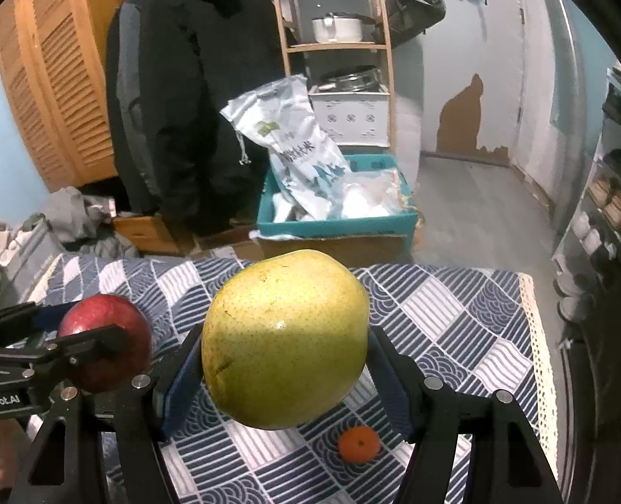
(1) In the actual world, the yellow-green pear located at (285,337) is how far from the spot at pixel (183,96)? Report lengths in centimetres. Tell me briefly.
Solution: About 63.6 centimeters.
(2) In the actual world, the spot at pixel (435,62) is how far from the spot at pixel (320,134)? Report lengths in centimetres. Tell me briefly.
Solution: About 109.3 centimeters.
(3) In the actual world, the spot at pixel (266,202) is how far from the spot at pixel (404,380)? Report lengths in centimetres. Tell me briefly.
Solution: About 59.6 centimeters.
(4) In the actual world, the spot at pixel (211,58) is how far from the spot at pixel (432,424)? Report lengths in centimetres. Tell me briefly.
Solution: About 71.3 centimeters.
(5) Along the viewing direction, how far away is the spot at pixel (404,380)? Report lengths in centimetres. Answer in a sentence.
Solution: It's roughly 7.3 centimeters from the lens.
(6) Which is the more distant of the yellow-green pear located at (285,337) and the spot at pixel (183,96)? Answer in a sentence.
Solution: It's the spot at pixel (183,96).
